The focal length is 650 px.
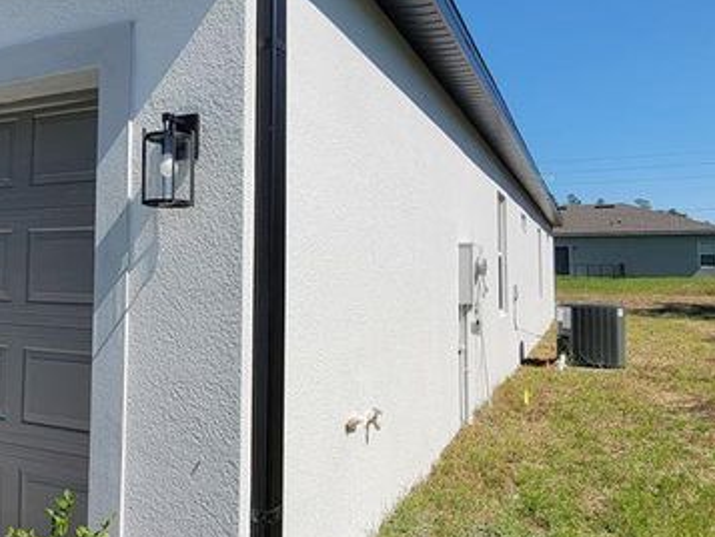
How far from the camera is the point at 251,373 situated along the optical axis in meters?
2.59

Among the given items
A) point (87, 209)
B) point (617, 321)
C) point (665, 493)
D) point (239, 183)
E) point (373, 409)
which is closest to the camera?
point (239, 183)

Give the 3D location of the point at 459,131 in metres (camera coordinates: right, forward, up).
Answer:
(1.08, 7.60, 1.59)

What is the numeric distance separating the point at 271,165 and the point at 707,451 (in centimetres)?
546

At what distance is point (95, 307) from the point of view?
2.81 meters

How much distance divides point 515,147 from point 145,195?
27.8ft

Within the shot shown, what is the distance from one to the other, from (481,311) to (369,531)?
453 cm

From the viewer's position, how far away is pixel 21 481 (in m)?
3.25

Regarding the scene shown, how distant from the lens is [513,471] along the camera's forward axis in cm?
576

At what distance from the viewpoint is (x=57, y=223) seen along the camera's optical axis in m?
3.21

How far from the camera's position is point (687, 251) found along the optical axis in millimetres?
43556

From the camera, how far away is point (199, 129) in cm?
262

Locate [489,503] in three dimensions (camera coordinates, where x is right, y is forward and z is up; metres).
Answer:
(0.86, 4.95, -1.64)

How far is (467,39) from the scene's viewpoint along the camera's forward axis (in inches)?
229

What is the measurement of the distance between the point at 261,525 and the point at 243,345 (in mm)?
715

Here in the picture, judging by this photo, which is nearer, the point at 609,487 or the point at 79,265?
the point at 79,265

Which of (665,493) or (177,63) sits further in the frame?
(665,493)

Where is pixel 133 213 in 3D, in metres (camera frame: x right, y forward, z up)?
(-1.01, 2.72, 0.25)

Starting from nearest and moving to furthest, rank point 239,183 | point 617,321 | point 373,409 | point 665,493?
point 239,183
point 373,409
point 665,493
point 617,321

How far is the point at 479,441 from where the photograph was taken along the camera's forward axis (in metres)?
6.86

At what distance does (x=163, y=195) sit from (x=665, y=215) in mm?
46640

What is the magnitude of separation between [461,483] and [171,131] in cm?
391
